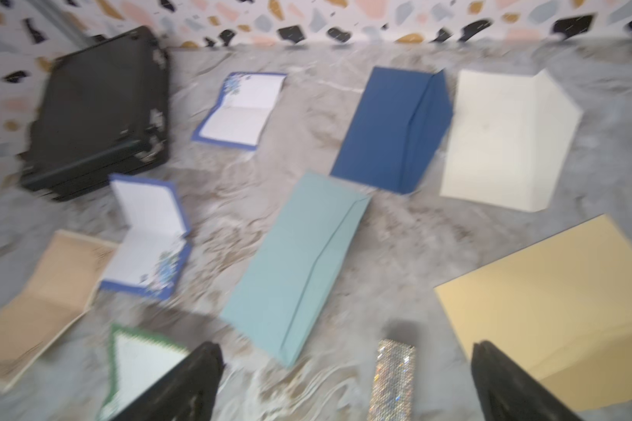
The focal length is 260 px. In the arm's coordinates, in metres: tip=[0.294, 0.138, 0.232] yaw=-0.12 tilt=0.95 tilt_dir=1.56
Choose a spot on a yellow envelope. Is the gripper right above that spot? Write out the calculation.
Yellow envelope: at (564, 310)
Going straight down, the gripper lands at: (379, 352)
Offset right in the picture ≈ 0.196 m
Offset up in the picture ≈ 0.038 m
Picture right, in the arm's axes = (cos(yaw), sin(yaw)) = (cos(-0.12), sin(-0.12)) = (0.993, -0.120)
Picture up, in the arm's axes = (-sin(yaw), cos(yaw)) = (0.120, 0.993)
Move = offset right × picture right + offset up × picture up = 0.196 × (0.993, -0.120) + 0.038 × (0.120, 0.993) = (0.199, 0.014) m
Goal = tip + move = (0.294, 0.138) + (0.199, 0.014) = (0.493, 0.152) m
Length of the move = √(0.199² + 0.014²) = 0.199 m
Lined up (within 0.02 m)? 0.199 ≥ 0.02, so no
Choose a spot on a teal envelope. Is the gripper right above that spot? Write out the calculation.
Teal envelope: at (300, 266)
Going straight down, the gripper lands at: (379, 352)
Offset right in the picture ≈ -0.100 m
Offset up in the picture ≈ 0.092 m
Picture right, in the arm's axes = (cos(yaw), sin(yaw)) = (cos(-0.12), sin(-0.12)) = (0.993, -0.120)
Picture up, in the arm's axes = (-sin(yaw), cos(yaw)) = (0.120, 0.993)
Move = offset right × picture right + offset up × picture up = -0.100 × (0.993, -0.120) + 0.092 × (0.120, 0.993) = (-0.088, 0.103) m
Goal = tip + move = (0.294, 0.138) + (-0.088, 0.103) = (0.206, 0.241) m
Length of the move = √((-0.088)² + 0.103²) = 0.135 m
Lined up (within 0.02 m)? 0.135 ≥ 0.02, so no
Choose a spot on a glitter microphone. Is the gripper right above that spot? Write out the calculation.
Glitter microphone: at (390, 389)
Going straight down, the gripper lands at: (379, 352)
Offset right in the picture ≈ 0.010 m
Offset up in the picture ≈ -0.029 m
Picture right, in the arm's axes = (cos(yaw), sin(yaw)) = (cos(-0.12), sin(-0.12)) = (0.993, -0.120)
Picture up, in the arm's axes = (-sin(yaw), cos(yaw)) = (0.120, 0.993)
Move = offset right × picture right + offset up × picture up = 0.010 × (0.993, -0.120) + (-0.029) × (0.120, 0.993) = (0.006, -0.030) m
Goal = tip + move = (0.294, 0.138) + (0.006, -0.030) = (0.300, 0.108) m
Length of the move = √(0.006² + (-0.030)²) = 0.031 m
Lined up (within 0.02 m)? 0.031 ≥ 0.02, so no
